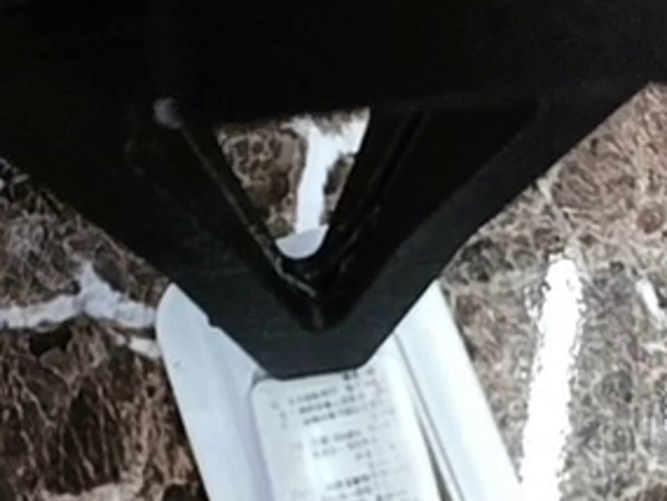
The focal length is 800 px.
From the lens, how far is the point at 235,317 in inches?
3.90

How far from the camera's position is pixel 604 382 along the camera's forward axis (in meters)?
0.15

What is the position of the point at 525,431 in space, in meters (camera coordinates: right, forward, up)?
(0.036, 0.145, -0.034)

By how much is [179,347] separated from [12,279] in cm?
4.2

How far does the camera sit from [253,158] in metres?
0.16

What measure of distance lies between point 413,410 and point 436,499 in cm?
1.4

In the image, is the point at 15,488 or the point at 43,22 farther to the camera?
the point at 15,488

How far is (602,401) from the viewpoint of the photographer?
0.15 m

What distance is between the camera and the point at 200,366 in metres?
0.13

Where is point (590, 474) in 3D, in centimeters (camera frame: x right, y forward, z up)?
(4.8, 14.2, -4.2)

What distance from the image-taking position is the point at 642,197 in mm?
166

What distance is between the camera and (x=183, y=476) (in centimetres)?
13.7

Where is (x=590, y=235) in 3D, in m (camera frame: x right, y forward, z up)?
(0.054, 0.161, 0.003)

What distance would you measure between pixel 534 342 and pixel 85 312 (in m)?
0.09

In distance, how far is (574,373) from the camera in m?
0.15

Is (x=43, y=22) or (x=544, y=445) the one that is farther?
(x=544, y=445)

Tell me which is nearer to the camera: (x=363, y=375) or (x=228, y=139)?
(x=363, y=375)

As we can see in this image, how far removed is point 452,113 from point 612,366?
0.09 meters

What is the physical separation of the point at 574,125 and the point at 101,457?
0.10 meters

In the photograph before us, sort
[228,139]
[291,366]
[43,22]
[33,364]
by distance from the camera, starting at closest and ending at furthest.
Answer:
1. [43,22]
2. [291,366]
3. [33,364]
4. [228,139]

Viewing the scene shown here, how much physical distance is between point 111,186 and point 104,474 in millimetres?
83

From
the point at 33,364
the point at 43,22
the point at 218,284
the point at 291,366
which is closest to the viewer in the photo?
the point at 43,22

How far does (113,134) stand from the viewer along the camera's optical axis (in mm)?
63
